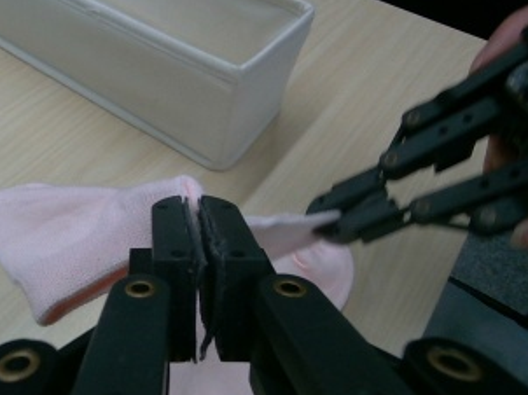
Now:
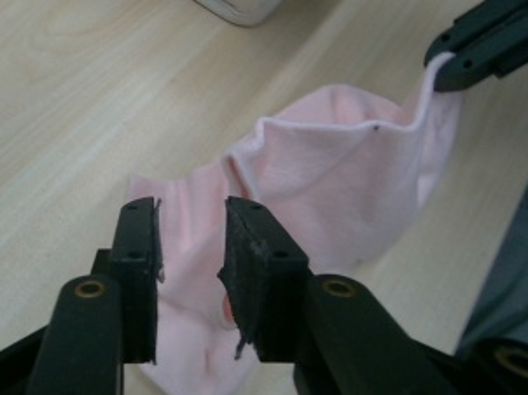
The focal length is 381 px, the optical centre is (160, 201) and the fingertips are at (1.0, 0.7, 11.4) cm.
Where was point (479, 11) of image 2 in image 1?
[347, 185]
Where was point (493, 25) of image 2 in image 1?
[359, 200]
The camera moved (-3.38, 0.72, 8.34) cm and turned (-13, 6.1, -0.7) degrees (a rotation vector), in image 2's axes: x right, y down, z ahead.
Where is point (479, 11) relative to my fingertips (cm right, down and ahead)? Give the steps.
Match in image 1: (347, 185)
Lens distortion: small
With the camera's turn undone = (347, 185) rotated by (13, -6.1, 0.7) degrees = (305, 101)
Disparity in x = 305 - 479 = -174 px
Pixels from centre = 305 - 160 = 145 px
Depth = (focal length * move right - pixels from centre * move ahead) / disparity = (381 * (-3.38) - 145 * 8.34) / (-174) = (-1287.78 - 1209.3) / (-174) = -2497.08 / (-174) = 14.4 cm
Right of the camera ~ 12.2 cm
Down from the camera ~ -7.3 cm
From the fingertips = (right, down, depth) - fingertips = (12.2, -7.3, 14.4) - (1.0, 0.7, 11.4) = (11.2, -8.0, 3.0) cm
Between the fingers? no
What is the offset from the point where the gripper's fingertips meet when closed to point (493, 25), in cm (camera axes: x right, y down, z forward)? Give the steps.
Match in image 1: (359, 200)
Lens distortion: small
With the camera's turn undone = (359, 200) rotated by (13, -6.1, 0.7) degrees = (315, 116)
Disparity in x = 315 - 493 = -178 px
Pixels from centre = 315 - 160 = 155 px
Depth = (focal length * move right - pixels from centre * move ahead) / disparity = (381 * (-3.38) - 155 * 8.34) / (-178) = (-1287.78 - 1292.7) / (-178) = -2580.48 / (-178) = 14.5 cm
Right of the camera ~ 12.8 cm
Down from the camera ~ -6.8 cm
From the fingertips = (right, down, depth) - fingertips = (12.8, -6.8, 14.5) - (1.0, 0.7, 11.4) = (11.8, -7.5, 3.1) cm
Between the fingers? no
